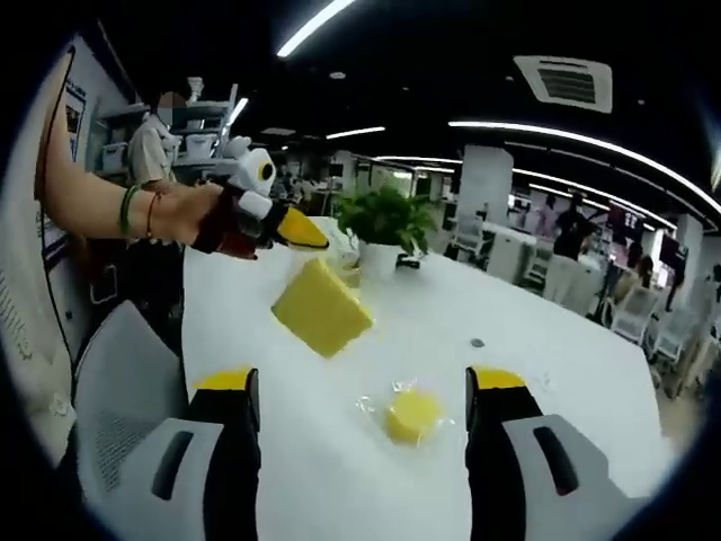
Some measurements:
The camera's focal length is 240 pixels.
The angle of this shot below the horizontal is 21°.
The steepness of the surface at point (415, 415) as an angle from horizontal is 5°.
